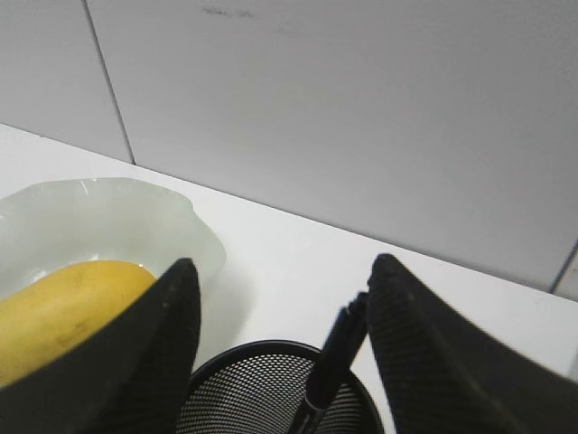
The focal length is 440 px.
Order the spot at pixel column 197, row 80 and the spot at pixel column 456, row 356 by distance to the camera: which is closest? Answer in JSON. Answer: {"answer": "spot at pixel column 456, row 356"}
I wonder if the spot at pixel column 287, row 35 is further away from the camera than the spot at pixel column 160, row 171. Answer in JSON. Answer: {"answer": false}
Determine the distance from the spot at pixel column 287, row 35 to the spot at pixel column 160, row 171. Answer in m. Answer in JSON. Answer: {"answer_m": 0.237}
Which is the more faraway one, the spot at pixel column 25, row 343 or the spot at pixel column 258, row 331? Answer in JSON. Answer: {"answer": "spot at pixel column 258, row 331"}
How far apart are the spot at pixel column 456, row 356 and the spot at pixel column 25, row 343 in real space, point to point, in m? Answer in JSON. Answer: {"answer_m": 0.261}
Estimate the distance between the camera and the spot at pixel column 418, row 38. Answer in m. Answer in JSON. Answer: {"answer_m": 0.289}
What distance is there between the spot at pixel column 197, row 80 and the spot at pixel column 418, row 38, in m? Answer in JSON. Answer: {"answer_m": 0.193}
